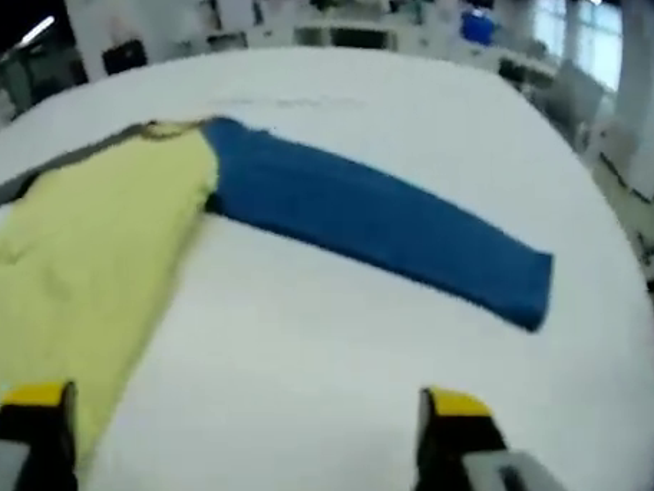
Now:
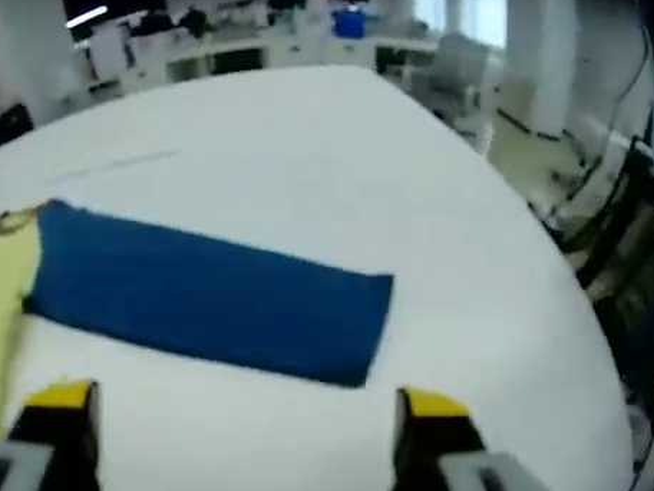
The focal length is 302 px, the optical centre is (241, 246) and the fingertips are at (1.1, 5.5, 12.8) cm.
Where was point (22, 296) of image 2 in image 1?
[207, 191]
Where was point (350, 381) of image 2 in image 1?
[528, 325]
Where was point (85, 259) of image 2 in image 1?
[272, 172]
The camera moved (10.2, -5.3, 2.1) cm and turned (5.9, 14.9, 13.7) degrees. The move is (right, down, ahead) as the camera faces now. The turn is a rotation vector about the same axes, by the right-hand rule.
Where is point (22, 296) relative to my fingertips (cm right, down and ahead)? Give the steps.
Same point in image 1: (207, 191)
Lens distortion: too large to triangulate
Depth ≈ 24.4 cm
Right of the camera ≈ -22.2 cm
Down from the camera ≈ 5.0 cm
From the fingertips = (right, down, depth) − fingertips = (-22.2, 5.0, 24.4) − (1.1, 5.5, 12.8) = (-23.3, -0.5, 11.6) cm
Would closing now pinch that exact spot? no
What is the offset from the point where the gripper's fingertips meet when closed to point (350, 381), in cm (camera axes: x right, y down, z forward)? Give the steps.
Same point in image 1: (528, 325)
Lens distortion: too large to triangulate
Depth ≈ 15.7 cm
Right of the camera ≈ 6.4 cm
Down from the camera ≈ 7.9 cm
From the fingertips = (right, down, depth) − fingertips = (6.4, 7.9, 15.7) − (1.1, 5.5, 12.8) = (5.3, 2.4, 2.9) cm
Would closing now pinch that exact spot? no
